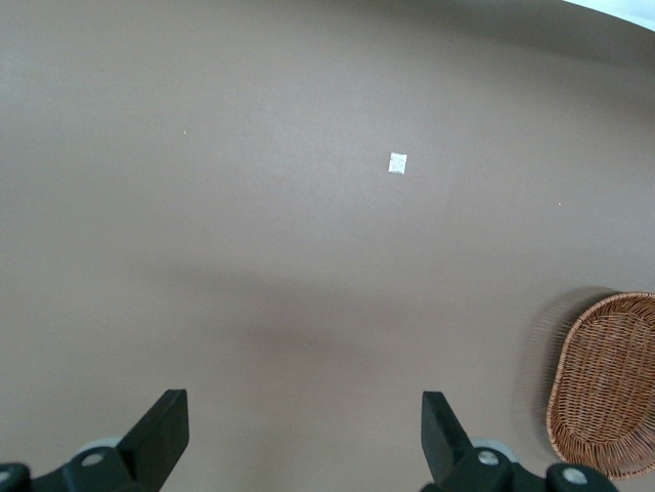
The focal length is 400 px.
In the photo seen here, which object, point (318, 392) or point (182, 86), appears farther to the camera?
point (318, 392)

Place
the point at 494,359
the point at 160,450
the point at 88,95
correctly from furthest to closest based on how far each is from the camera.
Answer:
the point at 494,359 → the point at 88,95 → the point at 160,450

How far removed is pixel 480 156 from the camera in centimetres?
58.3

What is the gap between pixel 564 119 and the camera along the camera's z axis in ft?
1.909

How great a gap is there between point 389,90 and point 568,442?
0.619 metres

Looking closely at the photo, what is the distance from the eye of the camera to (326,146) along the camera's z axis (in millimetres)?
574

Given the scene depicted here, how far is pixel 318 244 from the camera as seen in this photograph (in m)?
0.595

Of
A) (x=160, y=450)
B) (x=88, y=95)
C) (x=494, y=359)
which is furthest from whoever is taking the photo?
(x=494, y=359)

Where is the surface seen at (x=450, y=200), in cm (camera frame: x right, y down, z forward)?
(18.0, -7.6, 59.1)

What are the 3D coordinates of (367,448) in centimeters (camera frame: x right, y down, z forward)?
(6.1, 31.8, 64.0)

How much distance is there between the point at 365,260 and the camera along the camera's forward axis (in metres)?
0.600

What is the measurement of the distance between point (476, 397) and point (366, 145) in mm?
433

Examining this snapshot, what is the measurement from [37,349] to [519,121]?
0.797 metres

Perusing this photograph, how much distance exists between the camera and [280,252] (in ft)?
1.949

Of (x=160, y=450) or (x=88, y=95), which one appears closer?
(x=160, y=450)

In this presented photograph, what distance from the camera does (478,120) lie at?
576 millimetres

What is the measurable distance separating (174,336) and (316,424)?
26.2cm

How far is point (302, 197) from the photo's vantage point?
1.915 feet

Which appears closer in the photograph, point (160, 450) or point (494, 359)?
point (160, 450)

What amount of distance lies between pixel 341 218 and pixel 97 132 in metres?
0.368

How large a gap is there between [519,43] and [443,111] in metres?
0.142

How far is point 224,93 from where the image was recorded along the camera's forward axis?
1.832 feet

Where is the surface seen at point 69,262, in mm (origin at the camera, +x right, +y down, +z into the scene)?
(-387, 17, 583)
